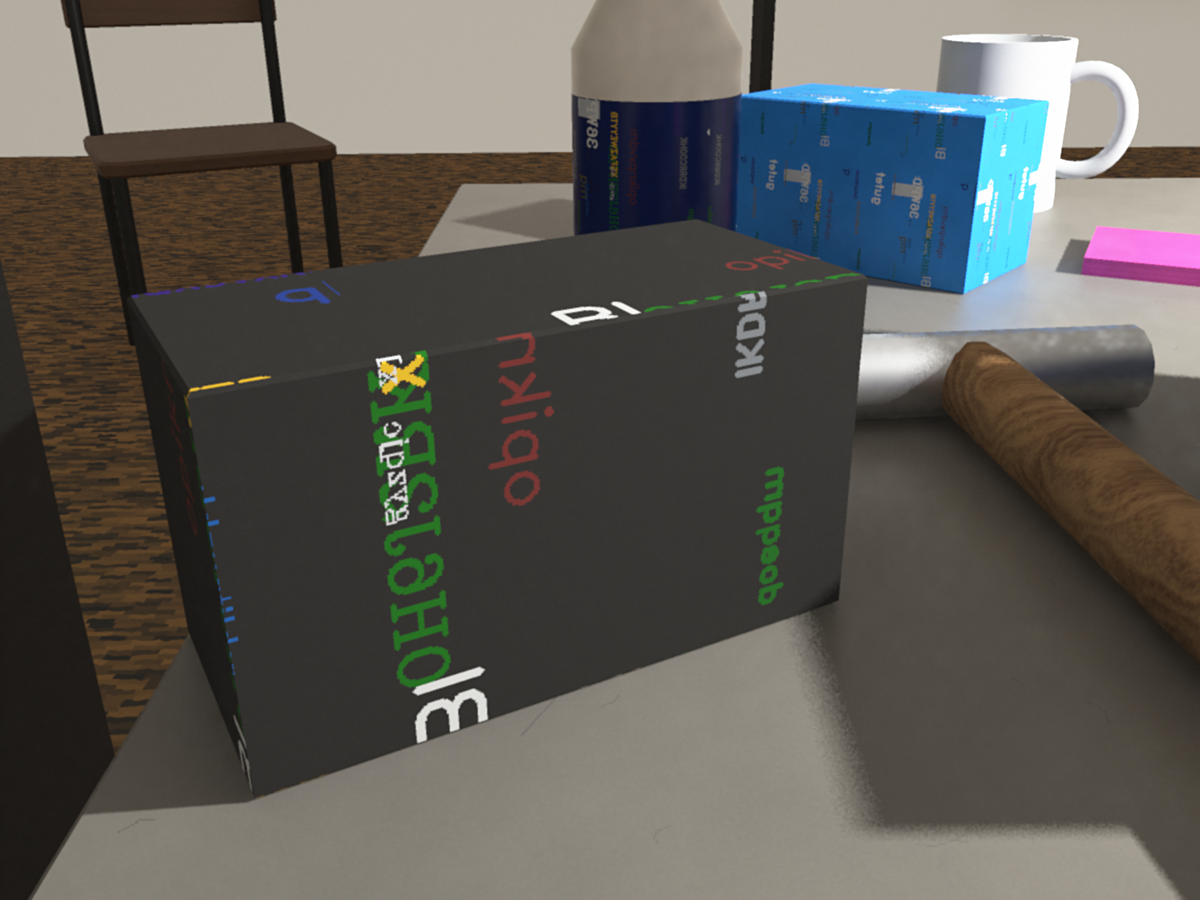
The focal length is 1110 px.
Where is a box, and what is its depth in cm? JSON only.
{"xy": [493, 475], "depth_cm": 19.5}
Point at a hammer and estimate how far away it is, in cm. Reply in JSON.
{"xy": [1057, 442], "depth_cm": 27.8}
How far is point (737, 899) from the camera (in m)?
0.174
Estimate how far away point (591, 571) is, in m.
0.214
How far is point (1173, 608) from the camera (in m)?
0.224
